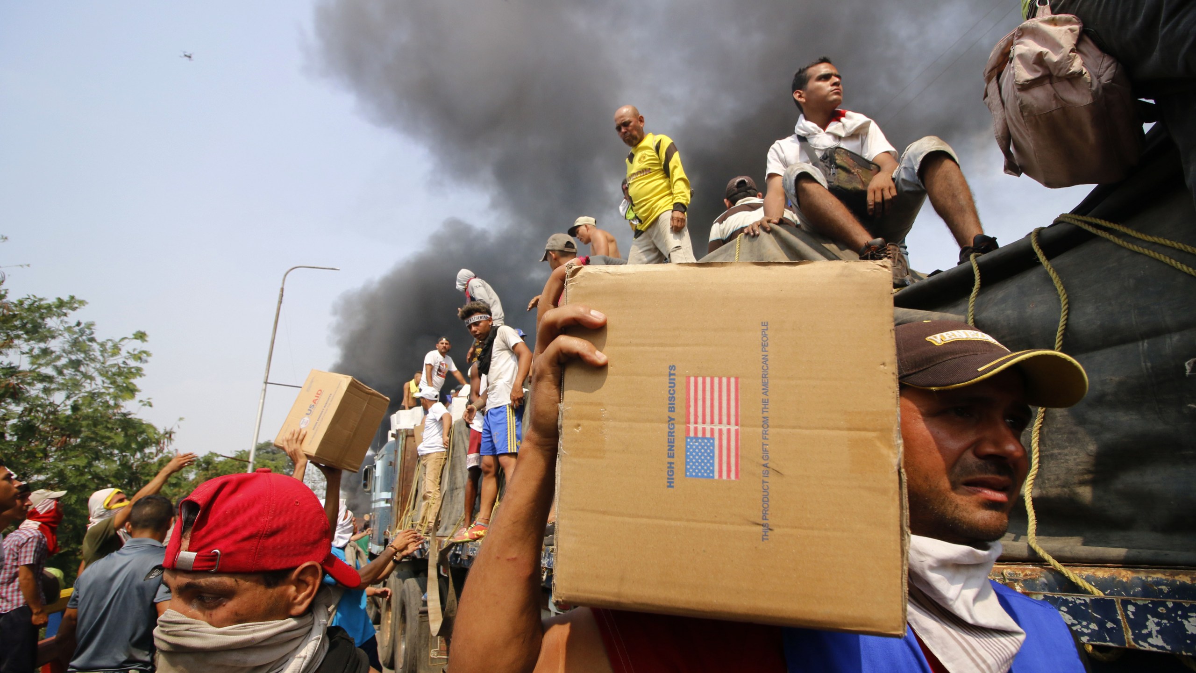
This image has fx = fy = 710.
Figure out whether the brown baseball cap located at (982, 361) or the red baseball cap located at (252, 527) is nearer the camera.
The brown baseball cap

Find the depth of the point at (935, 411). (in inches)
31.3 in

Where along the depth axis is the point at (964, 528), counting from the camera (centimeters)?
74.9 cm

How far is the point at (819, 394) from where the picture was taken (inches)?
24.1 in

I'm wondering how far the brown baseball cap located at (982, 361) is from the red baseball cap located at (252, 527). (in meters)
0.965 m

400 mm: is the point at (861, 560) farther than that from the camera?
Yes

